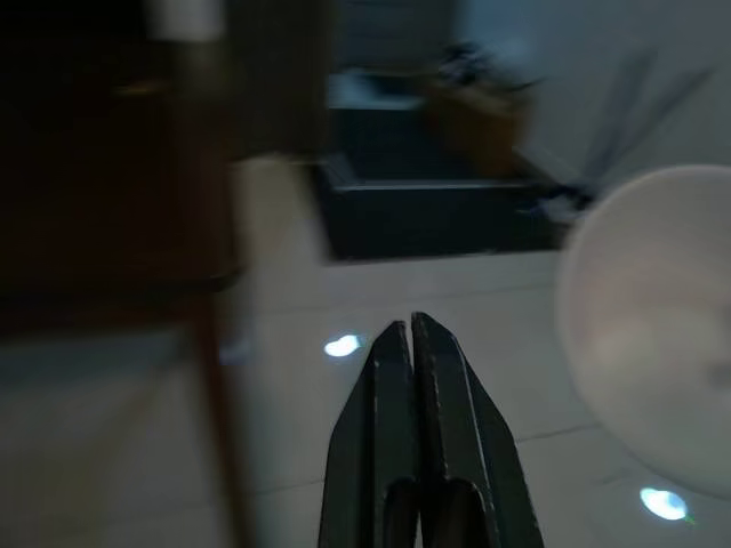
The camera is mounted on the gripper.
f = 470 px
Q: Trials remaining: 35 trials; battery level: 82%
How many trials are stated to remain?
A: 35 trials
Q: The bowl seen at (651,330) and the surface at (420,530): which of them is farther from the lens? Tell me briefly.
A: The bowl seen at (651,330) is further away.
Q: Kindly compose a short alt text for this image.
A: A dark gripper is seen above a pale tiled floor in a dimly lit room.
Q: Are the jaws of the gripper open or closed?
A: The jaws of the gripper appear closed or very nearly closed.
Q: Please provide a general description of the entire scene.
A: The photo shows a dim, blurry indoor space with a pale tiled floor that reflects bright spots of light. A dark gripper points into the view from the bottom, with a large pale round object on the right and dark brown furniture on the left. A dark mat and a brown box-like object are visible in the background.
